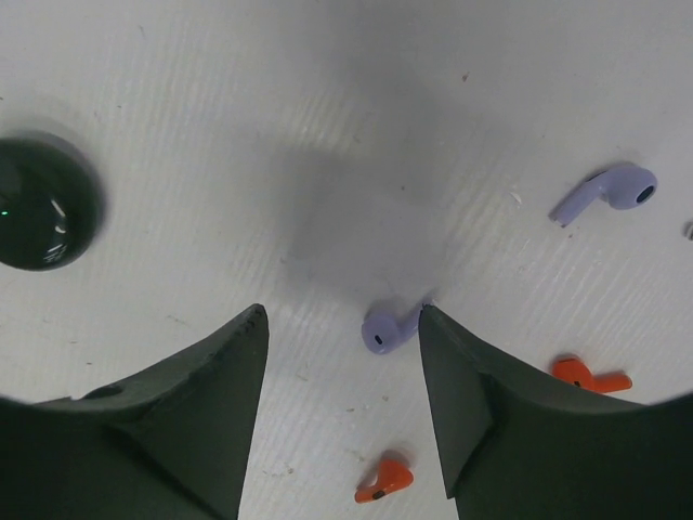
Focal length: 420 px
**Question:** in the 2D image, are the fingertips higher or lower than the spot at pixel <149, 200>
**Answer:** The fingertips are lower in the 2D image.

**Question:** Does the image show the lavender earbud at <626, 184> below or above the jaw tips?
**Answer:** The lavender earbud at <626, 184> appears above the jaw tips in the image.

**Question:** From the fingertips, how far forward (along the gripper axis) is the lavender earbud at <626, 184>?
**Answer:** Estimated 2.9 centimetres.

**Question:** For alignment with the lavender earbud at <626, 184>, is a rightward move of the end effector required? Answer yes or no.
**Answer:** Yes

